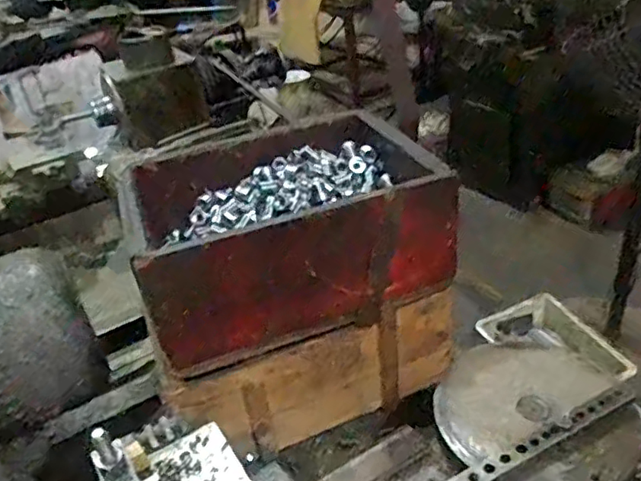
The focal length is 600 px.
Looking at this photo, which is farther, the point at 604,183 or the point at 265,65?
the point at 604,183

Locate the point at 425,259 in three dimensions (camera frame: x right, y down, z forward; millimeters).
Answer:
(119, 22, 670)

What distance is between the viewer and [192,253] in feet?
1.891

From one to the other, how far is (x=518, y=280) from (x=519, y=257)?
0.088 m

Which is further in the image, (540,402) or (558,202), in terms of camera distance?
(558,202)

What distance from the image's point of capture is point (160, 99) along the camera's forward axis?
4.148 feet

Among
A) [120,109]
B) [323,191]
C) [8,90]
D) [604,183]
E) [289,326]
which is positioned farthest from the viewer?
[8,90]

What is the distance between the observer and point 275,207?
71.5 centimetres

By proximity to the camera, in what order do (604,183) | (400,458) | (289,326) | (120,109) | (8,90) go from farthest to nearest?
(8,90)
(604,183)
(120,109)
(289,326)
(400,458)

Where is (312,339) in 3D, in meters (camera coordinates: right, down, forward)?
(-0.009, 0.113, 0.681)

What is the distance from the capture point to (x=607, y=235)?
2.273 m

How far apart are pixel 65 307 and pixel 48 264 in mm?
65

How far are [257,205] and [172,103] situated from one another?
0.629 meters

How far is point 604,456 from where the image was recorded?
1.769 ft

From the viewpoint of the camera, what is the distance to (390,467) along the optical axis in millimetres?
582

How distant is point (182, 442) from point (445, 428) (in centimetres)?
25.0

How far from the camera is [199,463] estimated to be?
511 millimetres

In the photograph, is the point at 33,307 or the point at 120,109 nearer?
the point at 33,307

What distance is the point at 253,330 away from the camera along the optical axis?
2.111ft

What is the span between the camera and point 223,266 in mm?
595

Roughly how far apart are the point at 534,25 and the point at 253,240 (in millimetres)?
1869

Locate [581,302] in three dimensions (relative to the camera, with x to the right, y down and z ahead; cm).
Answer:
(81.7, 19.4, 186.6)

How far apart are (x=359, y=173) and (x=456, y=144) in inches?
85.83
